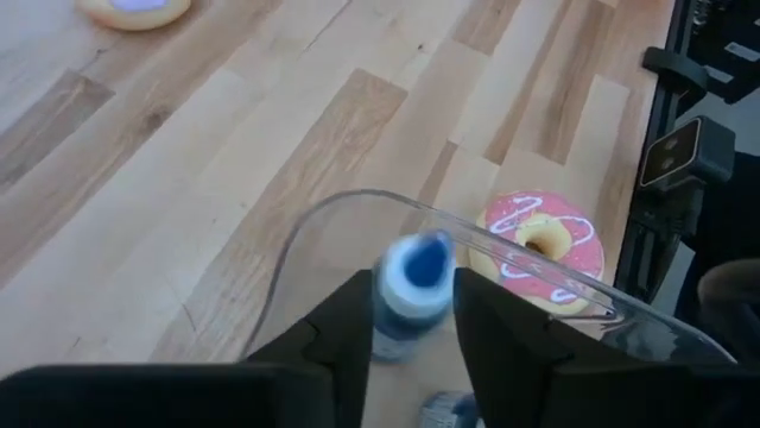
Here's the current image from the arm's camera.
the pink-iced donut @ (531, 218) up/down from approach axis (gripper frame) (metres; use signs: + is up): -0.025
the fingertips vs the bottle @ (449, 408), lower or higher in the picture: higher
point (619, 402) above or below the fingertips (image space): below
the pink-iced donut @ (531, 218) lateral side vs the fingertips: right
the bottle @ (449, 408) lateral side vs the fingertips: right
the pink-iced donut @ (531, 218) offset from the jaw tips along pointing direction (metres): 0.125
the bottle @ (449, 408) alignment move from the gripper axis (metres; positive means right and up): 0.025, -0.110
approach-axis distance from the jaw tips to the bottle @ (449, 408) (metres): 0.061
